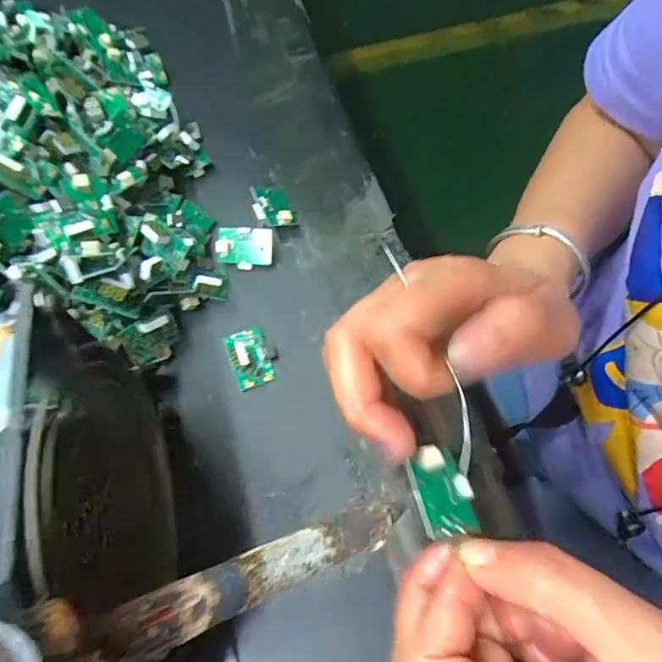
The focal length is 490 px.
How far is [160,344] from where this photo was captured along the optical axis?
0.265 meters

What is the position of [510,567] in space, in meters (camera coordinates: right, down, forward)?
(0.054, 0.072, 0.149)

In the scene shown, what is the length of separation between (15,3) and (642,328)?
0.501 meters

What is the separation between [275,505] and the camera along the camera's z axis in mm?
236

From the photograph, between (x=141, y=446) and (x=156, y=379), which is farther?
(x=156, y=379)

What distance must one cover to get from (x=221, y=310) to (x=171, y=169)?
0.100 metres

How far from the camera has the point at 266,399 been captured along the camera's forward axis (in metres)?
0.258

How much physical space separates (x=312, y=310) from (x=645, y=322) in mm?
165

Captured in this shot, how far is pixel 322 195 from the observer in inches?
12.45

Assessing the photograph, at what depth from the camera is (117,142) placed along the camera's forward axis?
282mm

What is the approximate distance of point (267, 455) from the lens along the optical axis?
24.5 centimetres

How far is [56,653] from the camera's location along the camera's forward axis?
0.290ft

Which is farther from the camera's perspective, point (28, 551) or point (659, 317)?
point (659, 317)

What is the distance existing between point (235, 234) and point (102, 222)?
0.232 feet

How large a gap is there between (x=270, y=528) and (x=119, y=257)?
0.488ft

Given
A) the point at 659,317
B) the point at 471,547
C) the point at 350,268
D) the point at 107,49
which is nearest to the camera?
the point at 471,547

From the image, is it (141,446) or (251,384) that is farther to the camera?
(251,384)

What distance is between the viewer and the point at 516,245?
0.260 metres

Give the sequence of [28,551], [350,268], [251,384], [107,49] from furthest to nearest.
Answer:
[107,49]
[350,268]
[251,384]
[28,551]

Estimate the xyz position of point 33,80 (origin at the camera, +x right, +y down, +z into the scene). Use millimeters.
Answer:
(-177, -149, 292)

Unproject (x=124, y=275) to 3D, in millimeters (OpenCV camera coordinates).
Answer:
(-100, -27, 237)

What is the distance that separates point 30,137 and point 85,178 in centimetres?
3.7

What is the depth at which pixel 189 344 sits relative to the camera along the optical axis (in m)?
0.272
